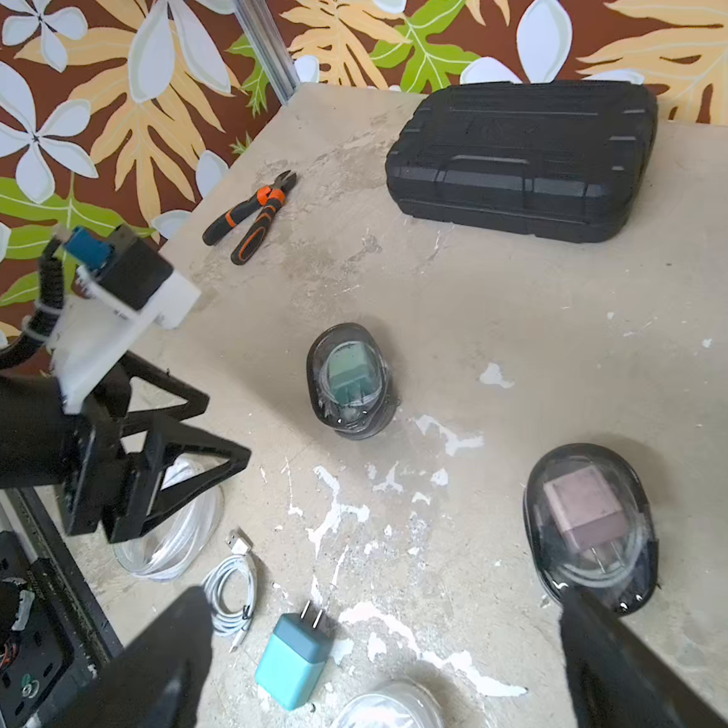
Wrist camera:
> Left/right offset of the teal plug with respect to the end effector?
6.5 cm to the left
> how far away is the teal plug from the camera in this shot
about 30.6 cm
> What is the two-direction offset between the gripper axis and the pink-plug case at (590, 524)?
13.6 cm to the right, 12.1 cm down
